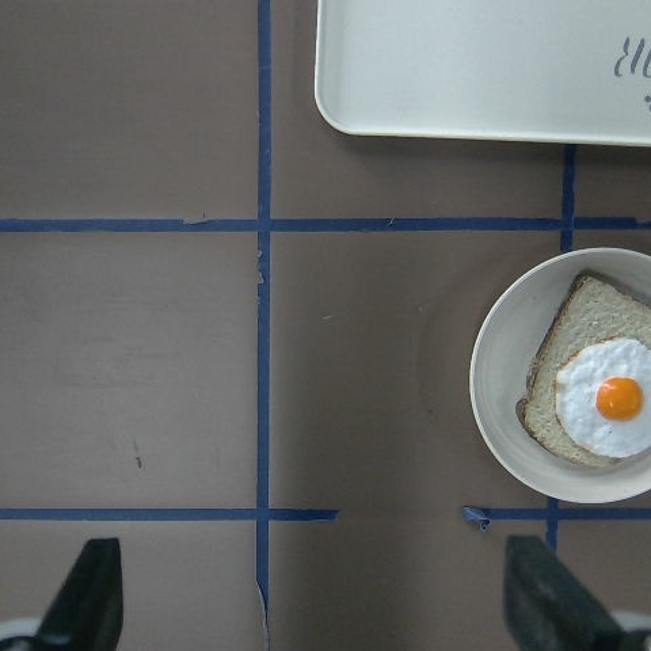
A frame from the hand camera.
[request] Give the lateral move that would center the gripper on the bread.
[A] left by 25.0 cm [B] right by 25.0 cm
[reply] [B]
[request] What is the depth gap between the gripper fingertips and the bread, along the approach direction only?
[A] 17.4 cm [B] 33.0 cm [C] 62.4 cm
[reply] [B]
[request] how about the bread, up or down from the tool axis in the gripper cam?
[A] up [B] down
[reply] [A]
